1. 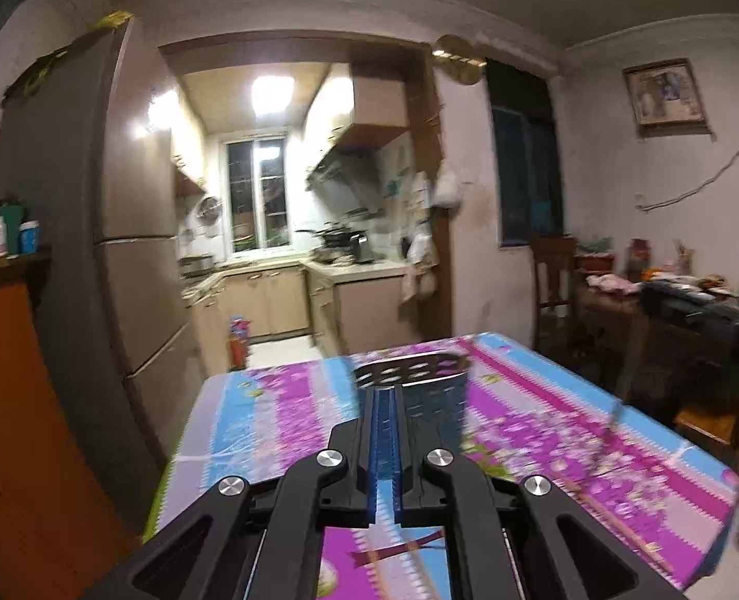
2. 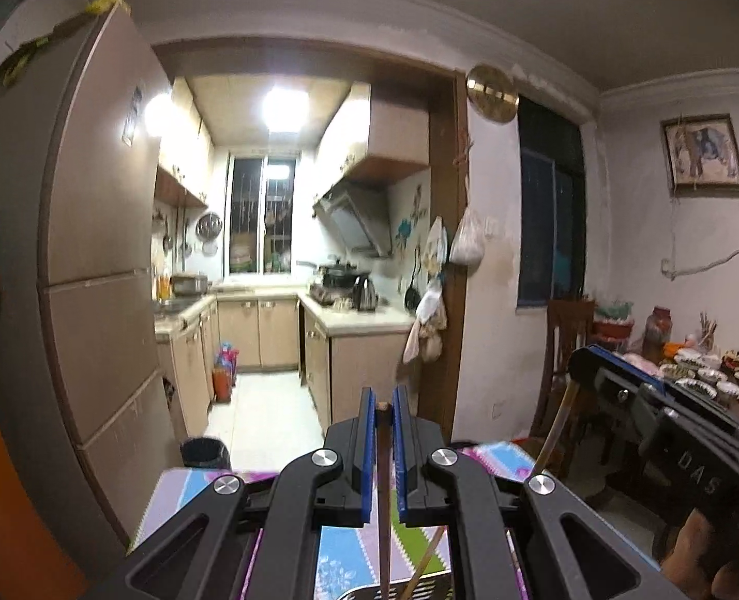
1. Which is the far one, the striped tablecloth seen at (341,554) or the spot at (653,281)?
spot at (653,281)
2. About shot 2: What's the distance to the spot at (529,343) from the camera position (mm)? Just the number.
1665
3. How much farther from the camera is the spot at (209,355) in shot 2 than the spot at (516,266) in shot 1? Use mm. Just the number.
345
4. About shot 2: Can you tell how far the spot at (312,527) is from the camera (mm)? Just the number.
59
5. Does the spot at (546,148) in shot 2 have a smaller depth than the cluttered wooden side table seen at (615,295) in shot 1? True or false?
False.
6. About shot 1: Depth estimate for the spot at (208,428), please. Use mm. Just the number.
491
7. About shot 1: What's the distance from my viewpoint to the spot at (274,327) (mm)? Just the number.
3148
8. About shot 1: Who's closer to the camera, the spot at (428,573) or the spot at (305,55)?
spot at (428,573)
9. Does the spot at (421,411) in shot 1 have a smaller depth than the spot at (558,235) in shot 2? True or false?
True.
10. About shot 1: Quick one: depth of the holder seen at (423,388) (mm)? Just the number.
350
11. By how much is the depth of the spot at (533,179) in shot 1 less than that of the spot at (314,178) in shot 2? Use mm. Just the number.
1262
